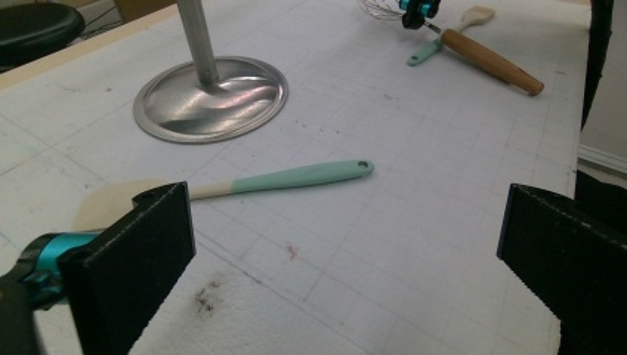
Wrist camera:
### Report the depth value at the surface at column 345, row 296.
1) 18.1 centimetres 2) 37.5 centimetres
1)

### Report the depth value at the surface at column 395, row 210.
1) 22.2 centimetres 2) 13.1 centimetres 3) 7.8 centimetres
1)

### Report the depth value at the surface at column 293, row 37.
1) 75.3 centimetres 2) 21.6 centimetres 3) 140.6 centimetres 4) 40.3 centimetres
4)

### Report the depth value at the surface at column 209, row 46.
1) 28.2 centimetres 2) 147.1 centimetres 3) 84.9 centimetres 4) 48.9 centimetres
1)

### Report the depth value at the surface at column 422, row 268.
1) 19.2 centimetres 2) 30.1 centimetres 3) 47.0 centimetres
1)

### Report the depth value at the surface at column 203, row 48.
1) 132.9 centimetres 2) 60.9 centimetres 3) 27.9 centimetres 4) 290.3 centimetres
3)

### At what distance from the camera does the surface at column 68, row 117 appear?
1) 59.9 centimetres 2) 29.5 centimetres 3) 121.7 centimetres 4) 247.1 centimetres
2)

